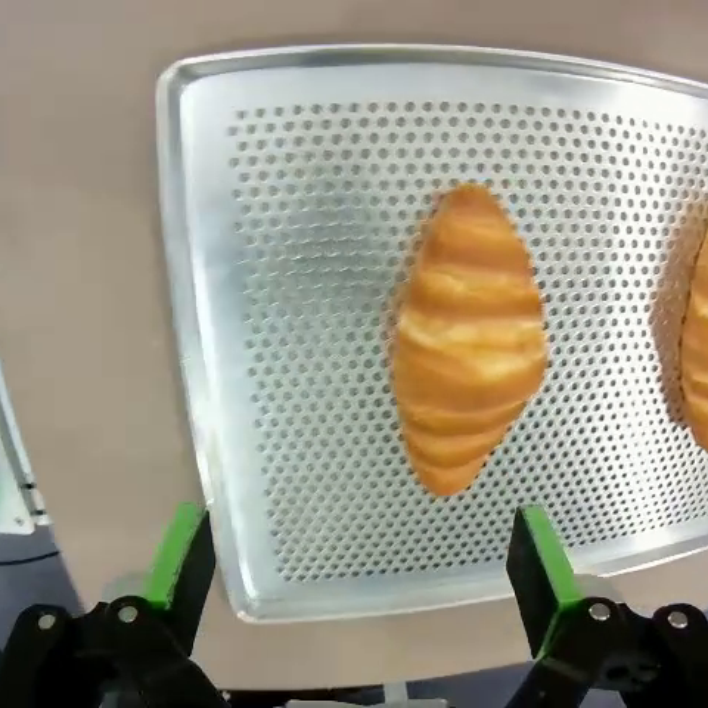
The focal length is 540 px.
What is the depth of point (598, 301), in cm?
25.5
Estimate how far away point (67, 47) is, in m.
0.192
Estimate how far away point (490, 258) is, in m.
0.208
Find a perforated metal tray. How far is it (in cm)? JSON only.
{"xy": [310, 155], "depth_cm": 22.5}
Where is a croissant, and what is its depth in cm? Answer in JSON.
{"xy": [471, 354], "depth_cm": 21.0}
